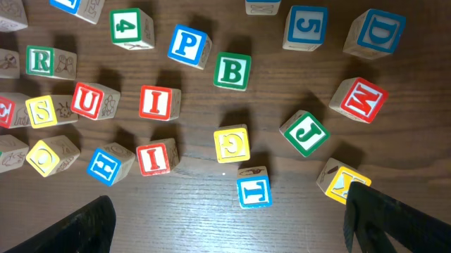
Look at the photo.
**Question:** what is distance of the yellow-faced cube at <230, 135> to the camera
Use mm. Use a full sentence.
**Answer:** The distance between the lens and the yellow-faced cube at <230, 135> is 208 millimeters.

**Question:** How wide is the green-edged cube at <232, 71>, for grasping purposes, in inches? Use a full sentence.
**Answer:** The estimated width of the green-edged cube at <232, 71> is 1.2 inches.

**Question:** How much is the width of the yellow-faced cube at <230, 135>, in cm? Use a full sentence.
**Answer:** Edge to edge, the yellow-faced cube at <230, 135> spans 3.0 centimeters.

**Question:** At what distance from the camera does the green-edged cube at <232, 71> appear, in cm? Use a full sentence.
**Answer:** The green-edged cube at <232, 71> sits 20.2 centimeters from the camera.

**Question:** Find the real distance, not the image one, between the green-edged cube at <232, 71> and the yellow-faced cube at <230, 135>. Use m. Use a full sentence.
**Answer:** The Euclidean distance from the green-edged cube at <232, 71> to the yellow-faced cube at <230, 135> measures 0.058 meters.

